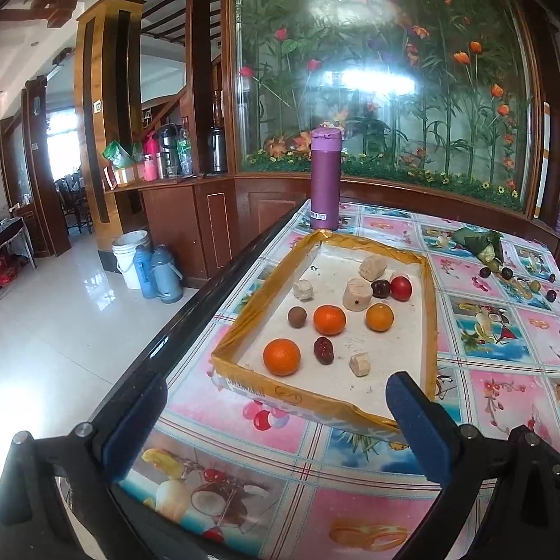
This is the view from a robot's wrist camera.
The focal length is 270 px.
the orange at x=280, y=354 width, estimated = 34 mm
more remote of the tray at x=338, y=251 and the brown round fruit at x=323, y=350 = The tray
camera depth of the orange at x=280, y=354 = 229 mm
